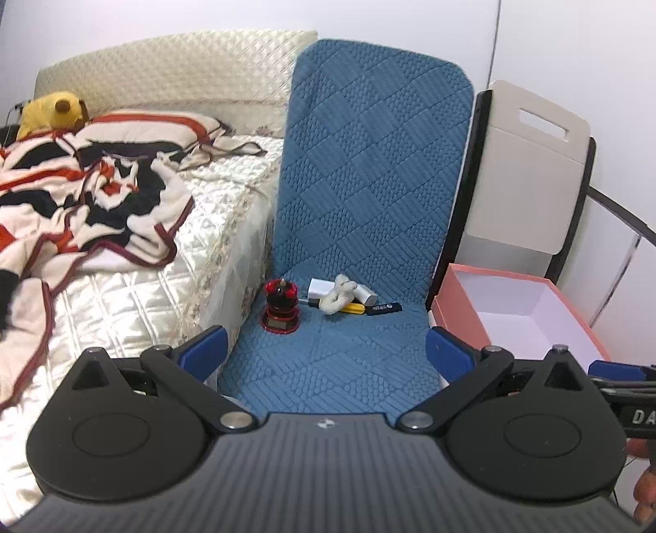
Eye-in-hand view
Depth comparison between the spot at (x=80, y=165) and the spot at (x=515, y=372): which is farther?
The spot at (x=80, y=165) is deeper.
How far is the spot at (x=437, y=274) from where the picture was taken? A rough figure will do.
Maybe 66 centimetres.
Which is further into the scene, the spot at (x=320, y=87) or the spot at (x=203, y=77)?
The spot at (x=203, y=77) is deeper.
